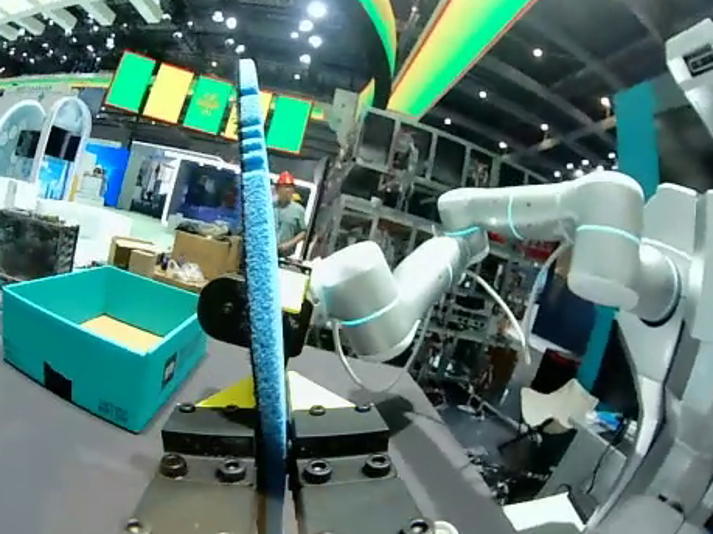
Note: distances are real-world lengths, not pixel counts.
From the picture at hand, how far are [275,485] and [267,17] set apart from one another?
6418 millimetres

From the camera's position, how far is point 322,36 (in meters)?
4.84

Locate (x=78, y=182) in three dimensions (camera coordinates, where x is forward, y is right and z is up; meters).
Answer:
(4.496, -5.263, 1.644)

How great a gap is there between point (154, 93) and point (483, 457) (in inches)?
313.32

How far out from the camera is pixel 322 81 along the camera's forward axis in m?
6.35

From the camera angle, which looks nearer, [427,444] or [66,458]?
[66,458]

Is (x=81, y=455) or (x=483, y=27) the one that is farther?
(x=483, y=27)

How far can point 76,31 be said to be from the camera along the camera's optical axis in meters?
3.79

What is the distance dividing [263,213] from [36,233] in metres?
2.83

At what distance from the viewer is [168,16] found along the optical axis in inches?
162.70

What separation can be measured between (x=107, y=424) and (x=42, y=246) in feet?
7.89

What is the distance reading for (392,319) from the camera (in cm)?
50.2

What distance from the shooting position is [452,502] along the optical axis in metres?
0.43

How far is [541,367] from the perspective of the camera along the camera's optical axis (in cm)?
334.7

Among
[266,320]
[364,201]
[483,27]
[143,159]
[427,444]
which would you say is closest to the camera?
[266,320]

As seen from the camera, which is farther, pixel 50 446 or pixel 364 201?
pixel 364 201

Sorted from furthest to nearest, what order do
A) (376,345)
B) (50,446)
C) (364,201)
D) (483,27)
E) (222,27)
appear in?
(222,27), (483,27), (364,201), (376,345), (50,446)

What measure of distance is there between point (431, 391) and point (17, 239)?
376.7 centimetres

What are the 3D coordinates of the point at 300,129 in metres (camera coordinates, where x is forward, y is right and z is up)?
(6.581, -1.123, 2.963)

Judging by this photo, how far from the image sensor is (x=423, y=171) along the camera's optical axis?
2.42 m

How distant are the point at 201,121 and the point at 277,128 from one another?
5.543 feet

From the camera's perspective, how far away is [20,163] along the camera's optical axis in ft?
10.89

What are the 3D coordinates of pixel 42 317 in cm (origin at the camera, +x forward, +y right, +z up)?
(30.3, -43.6, -8.0)
